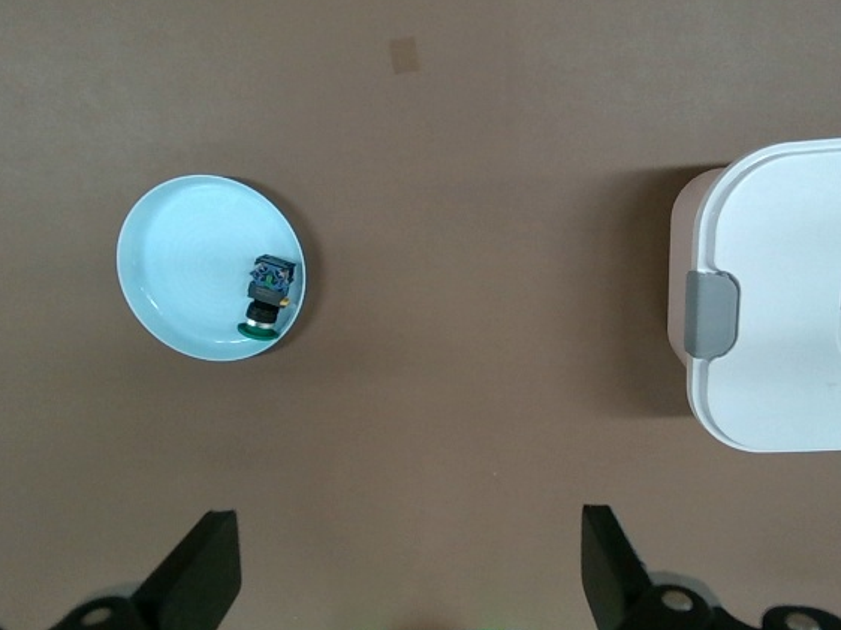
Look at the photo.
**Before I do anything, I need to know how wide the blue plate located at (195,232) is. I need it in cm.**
18.5

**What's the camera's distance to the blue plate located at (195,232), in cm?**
57.1

